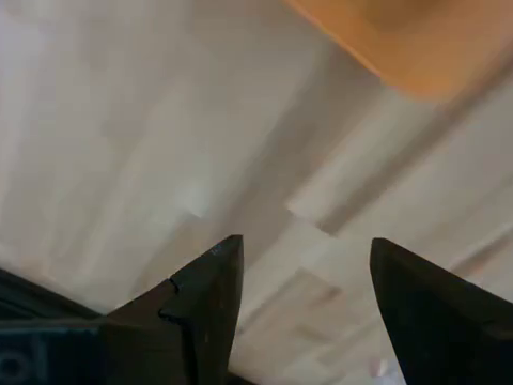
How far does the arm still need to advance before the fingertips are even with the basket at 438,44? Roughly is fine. About 0.10 metres.
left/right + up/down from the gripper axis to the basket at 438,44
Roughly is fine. It's 0.07 metres to the right and 0.07 metres up in the gripper's frame.
